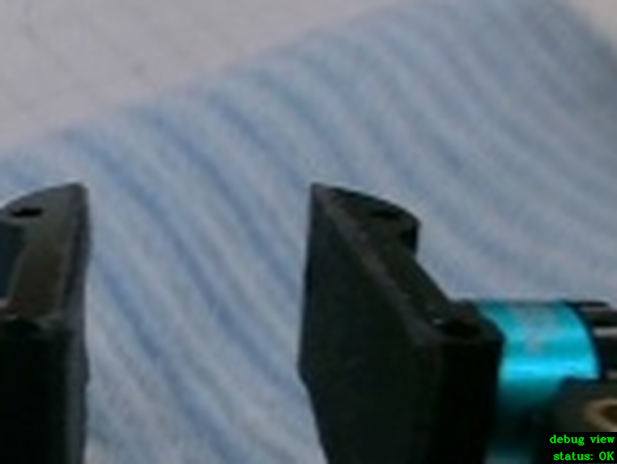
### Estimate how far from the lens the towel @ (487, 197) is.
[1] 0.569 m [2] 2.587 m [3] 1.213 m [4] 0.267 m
4

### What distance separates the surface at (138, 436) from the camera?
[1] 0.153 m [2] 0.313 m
1

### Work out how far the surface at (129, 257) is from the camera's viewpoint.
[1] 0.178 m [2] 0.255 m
1

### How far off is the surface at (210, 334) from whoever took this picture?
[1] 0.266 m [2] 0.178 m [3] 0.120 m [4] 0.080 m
2

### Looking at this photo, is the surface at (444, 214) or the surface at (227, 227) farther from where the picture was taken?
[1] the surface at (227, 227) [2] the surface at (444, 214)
2

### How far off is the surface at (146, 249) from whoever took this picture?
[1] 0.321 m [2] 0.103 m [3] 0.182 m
3

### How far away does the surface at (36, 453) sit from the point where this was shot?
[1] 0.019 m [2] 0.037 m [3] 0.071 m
3

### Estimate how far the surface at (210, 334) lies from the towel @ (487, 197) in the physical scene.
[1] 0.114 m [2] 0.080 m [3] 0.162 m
1

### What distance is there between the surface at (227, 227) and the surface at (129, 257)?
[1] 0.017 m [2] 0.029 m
2

